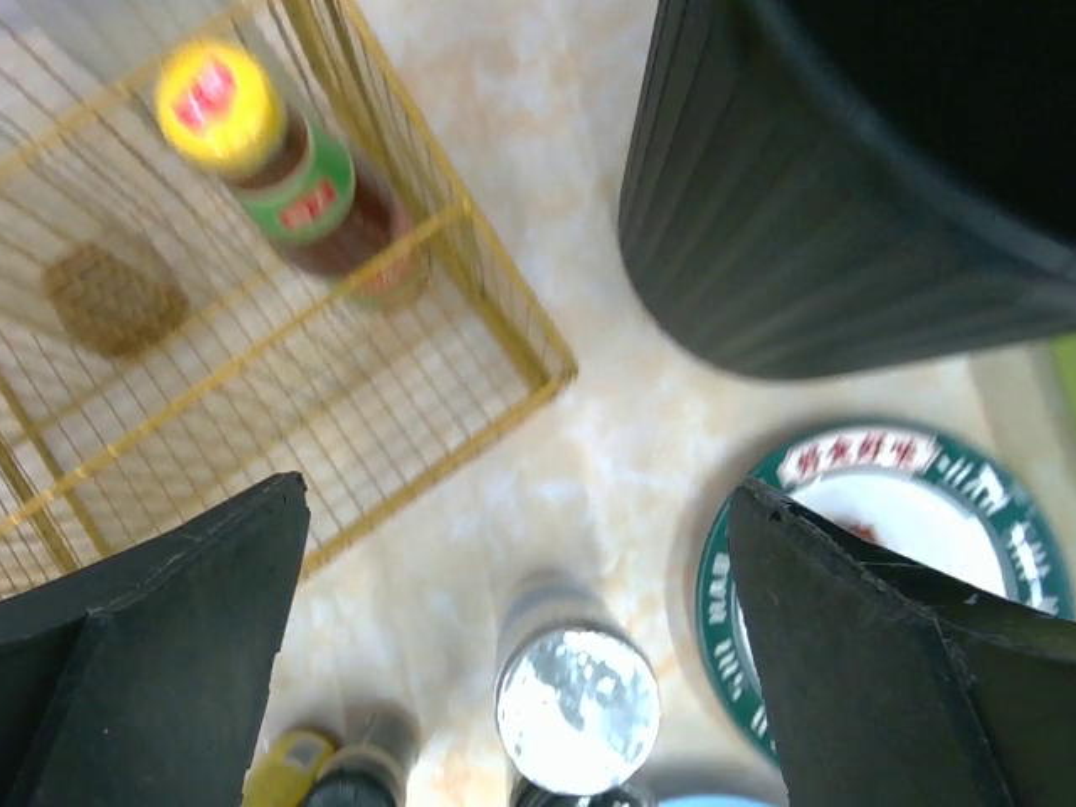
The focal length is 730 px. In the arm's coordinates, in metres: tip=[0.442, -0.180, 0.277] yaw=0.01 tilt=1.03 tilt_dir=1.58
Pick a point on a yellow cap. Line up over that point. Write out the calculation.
Yellow cap: pixel (217, 100)
Going straight down, the gripper lands at: (508, 513)
Error right in the image ≈ -0.079 m
Error up in the image ≈ 0.106 m
Image right, in the arm's axes = (cos(yaw), sin(yaw)) = (cos(0.01), sin(0.01)) = (1.000, 0.010)
Image up, in the arm's axes = (-sin(yaw), cos(yaw)) = (-0.010, 1.000)
Move = error right × image right + error up × image up = -0.079 × (1.000, 0.010) + 0.106 × (-0.010, 1.000) = (-0.080, 0.105) m
New position = tip + move = (0.442, -0.180) + (-0.080, 0.105) = (0.362, -0.075) m
Length of the move = √((-0.080)² + 0.105²) = 0.132 m
Lined up already (within 0.02 m)? 0.132 ≥ 0.02, so no
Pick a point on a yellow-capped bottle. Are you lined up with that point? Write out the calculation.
Yellow-capped bottle: pixel (321, 205)
Going straight down, the gripper lands at: (508, 513)
Error right in the image ≈ -0.064 m
Error up in the image ≈ 0.099 m
Image right, in the arm's axes = (cos(yaw), sin(yaw)) = (cos(0.01), sin(0.01)) = (1.000, 0.010)
Image up, in the arm's axes = (-sin(yaw), cos(yaw)) = (-0.010, 1.000)
Move = error right × image right + error up × image up = -0.064 × (1.000, 0.010) + 0.099 × (-0.010, 1.000) = (-0.065, 0.098) m
New position = tip + move = (0.442, -0.180) + (-0.065, 0.098) = (0.377, -0.082) m
Length of the move = √((-0.065)² + 0.098²) = 0.118 m
Lined up (within 0.02 m)? 0.118 ≥ 0.02, so no
